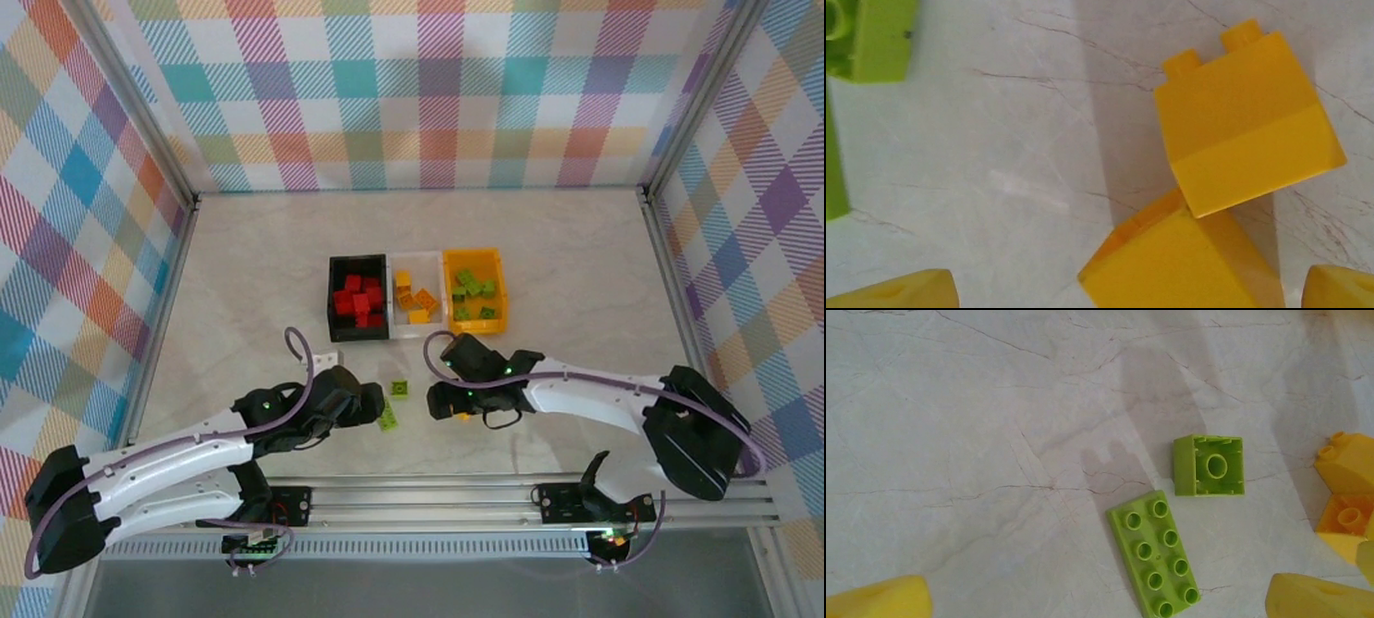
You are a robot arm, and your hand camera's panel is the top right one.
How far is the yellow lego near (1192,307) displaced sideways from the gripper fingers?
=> 1.4 cm to the right
